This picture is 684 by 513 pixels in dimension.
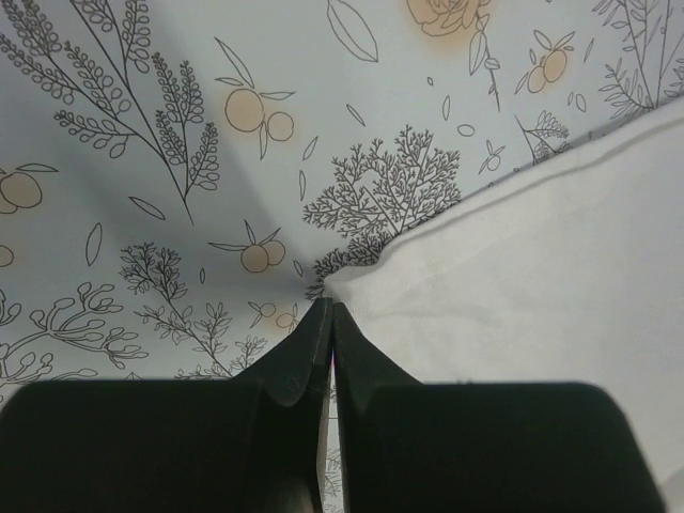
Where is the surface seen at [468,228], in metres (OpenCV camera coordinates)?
(0.053, -0.013, 0.164)

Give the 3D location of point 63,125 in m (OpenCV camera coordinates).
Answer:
(-0.066, -0.033, 0.101)

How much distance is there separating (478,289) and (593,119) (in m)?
0.08

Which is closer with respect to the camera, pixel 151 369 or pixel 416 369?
pixel 151 369

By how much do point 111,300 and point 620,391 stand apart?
333 mm

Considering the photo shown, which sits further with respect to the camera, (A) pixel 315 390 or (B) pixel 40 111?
(B) pixel 40 111

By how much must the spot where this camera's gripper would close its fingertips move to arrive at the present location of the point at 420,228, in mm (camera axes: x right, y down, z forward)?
(34, -30, 8)

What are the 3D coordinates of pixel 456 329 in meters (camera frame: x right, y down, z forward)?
(0.057, 0.032, 0.193)

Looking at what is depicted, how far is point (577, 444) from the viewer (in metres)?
0.03

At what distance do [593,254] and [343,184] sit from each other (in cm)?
14.2

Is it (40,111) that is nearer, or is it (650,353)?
(40,111)

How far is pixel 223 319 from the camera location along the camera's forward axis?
14.8 cm

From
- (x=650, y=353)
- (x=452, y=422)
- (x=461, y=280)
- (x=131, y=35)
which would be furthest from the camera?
(x=650, y=353)

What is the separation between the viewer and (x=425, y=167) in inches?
5.70

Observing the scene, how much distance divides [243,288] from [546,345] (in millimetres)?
176

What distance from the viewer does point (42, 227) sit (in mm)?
111

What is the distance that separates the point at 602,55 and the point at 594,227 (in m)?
0.08

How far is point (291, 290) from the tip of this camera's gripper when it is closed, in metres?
0.02

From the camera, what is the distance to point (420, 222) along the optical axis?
157mm

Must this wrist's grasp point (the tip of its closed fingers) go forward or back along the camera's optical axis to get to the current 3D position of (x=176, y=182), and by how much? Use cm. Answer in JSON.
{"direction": "back", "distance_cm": 3.1}

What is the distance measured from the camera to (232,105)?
0.11 meters

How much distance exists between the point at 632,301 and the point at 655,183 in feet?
0.27

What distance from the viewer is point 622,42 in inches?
5.78

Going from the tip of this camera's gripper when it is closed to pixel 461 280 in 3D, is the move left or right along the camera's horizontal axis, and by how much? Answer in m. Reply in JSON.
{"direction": "right", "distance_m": 0.055}

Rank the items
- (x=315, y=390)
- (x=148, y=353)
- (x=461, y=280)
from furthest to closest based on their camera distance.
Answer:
(x=461, y=280)
(x=148, y=353)
(x=315, y=390)

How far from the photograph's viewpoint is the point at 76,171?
10.7 cm

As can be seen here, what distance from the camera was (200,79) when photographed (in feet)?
0.35
